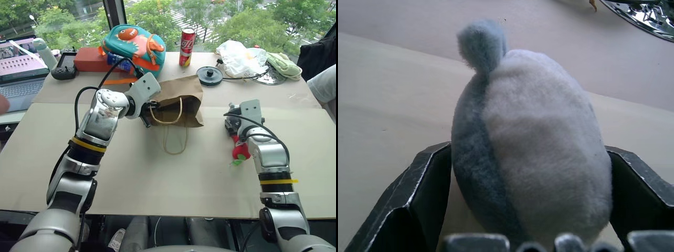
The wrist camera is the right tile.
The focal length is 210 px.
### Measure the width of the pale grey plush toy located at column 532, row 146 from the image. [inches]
Around 2.2 inches across.

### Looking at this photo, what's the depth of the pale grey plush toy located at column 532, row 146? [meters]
I'd estimate 0.068 meters.

